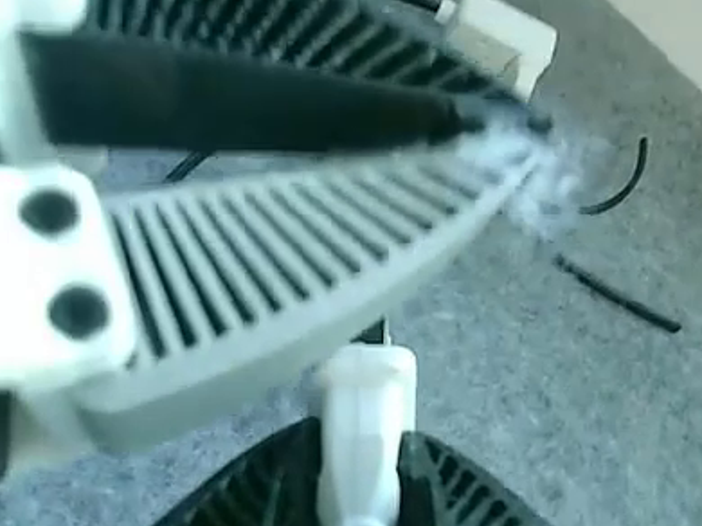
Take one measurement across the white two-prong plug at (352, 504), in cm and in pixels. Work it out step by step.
Actual size: about 1.1 cm
Endpoints: (317, 504), (398, 505)
Size in pixels = sqrt((398 - 317)^2 + (505 - 504)^2) = 81 px
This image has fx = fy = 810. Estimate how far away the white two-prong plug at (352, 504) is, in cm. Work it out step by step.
Distance from the camera = focal length * actual size / size in pixels = 810 * 1.1 / 81 = 11.0 cm
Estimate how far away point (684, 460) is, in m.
0.353
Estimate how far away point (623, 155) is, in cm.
44.6
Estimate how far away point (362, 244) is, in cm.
9.5
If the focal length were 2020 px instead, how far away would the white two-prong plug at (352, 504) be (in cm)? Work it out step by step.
Distance from the camera = focal length * actual size / size in pixels = 2020 * 1.1 / 81 = 27.4 cm
